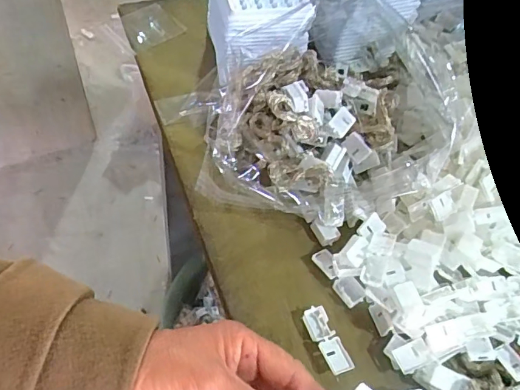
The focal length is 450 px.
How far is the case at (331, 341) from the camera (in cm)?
37.0
